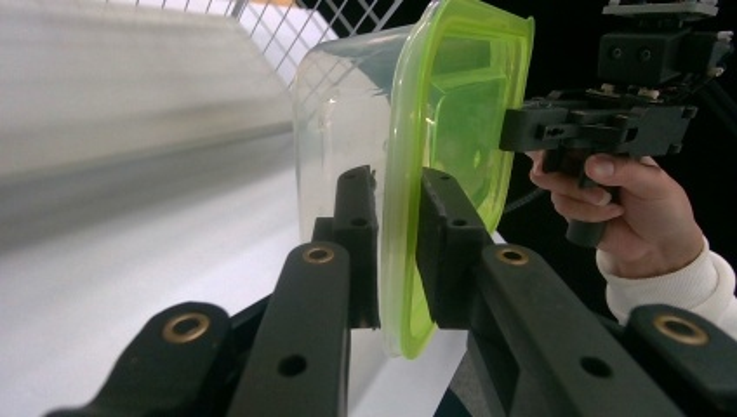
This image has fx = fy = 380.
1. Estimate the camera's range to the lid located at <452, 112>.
About 7.5 in.
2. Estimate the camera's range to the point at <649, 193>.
About 9.6 in.
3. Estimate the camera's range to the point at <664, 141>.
About 9.0 in.
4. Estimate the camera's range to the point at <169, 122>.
About 11.8 in.
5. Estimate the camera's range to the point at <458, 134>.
About 7.7 in.
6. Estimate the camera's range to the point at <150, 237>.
About 10.0 in.
